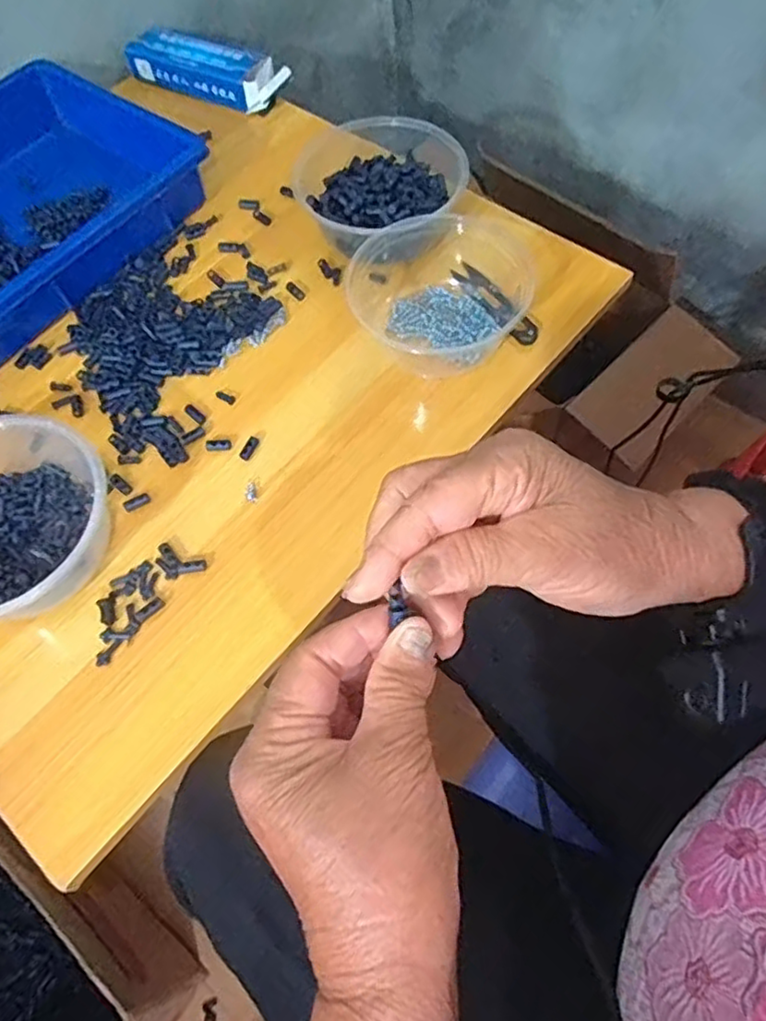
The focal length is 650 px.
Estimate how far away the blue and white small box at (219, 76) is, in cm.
68.9
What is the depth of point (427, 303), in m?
0.483
